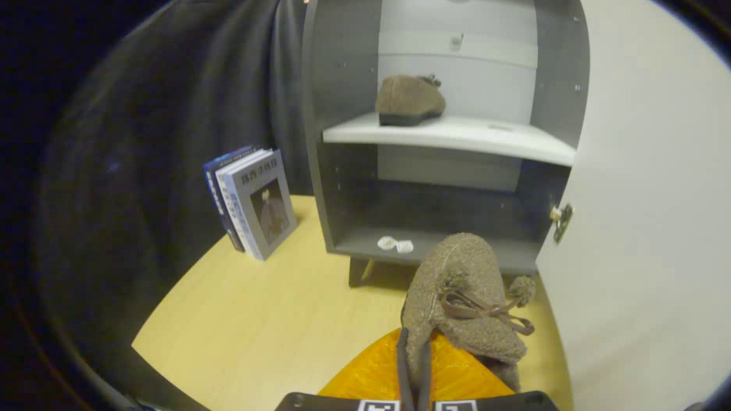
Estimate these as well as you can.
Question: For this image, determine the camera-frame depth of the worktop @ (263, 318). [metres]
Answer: approximately 0.401 m

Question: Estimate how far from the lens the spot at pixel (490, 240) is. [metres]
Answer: approximately 0.379 m

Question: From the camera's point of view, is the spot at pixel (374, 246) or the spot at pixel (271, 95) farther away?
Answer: the spot at pixel (271, 95)

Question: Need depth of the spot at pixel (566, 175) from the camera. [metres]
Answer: approximately 0.263 m

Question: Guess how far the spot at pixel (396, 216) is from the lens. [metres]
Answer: approximately 0.465 m

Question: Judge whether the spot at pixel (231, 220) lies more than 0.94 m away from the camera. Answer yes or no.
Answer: no

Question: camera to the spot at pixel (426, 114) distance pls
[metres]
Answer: approximately 0.318 m

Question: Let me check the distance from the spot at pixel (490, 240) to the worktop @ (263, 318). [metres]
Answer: approximately 0.432 m

